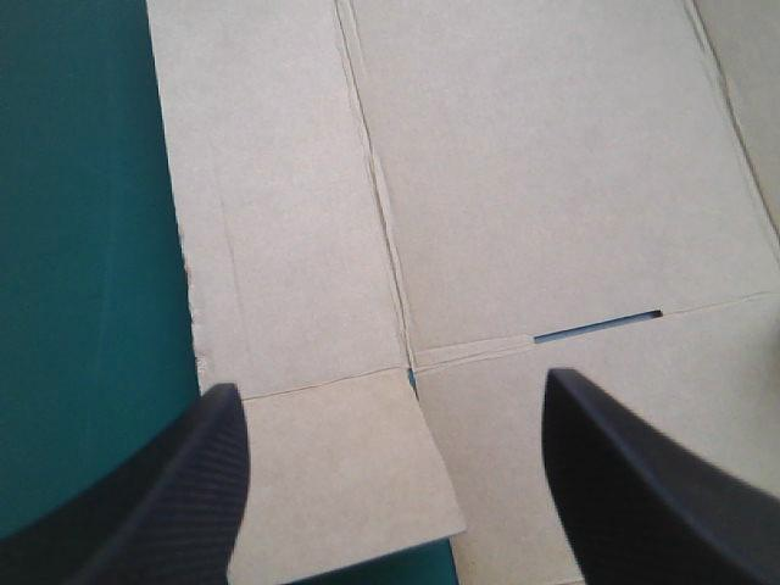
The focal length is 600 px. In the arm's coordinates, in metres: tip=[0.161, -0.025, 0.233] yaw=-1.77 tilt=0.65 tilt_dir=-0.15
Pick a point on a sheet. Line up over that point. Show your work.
Sheet: pixel (549, 182)
Going straight down, the gripper lands at: (405, 430)
Offset right in the picture ≈ 0.078 m
Offset up in the picture ≈ 0.121 m
Picture right, in the arm's axes = (cos(yaw), sin(yaw)) = (cos(-1.77), sin(-1.77)) = (-0.198, -0.980)
Picture up, in the arm's axes = (-sin(yaw), cos(yaw)) = (0.980, -0.198)
Move = offset right × picture right + offset up × picture up = 0.078 × (-0.198, -0.980) + 0.121 × (0.980, -0.198) = (0.103, -0.100) m
Goal = tip + move = (0.161, -0.025) + (0.103, -0.100) = (0.264, -0.125) m
Distance to move = √(0.103² + (-0.100)²) = 0.144 m
Lined up before the move (within 0.02 m)? 0.144 ≥ 0.02, so no
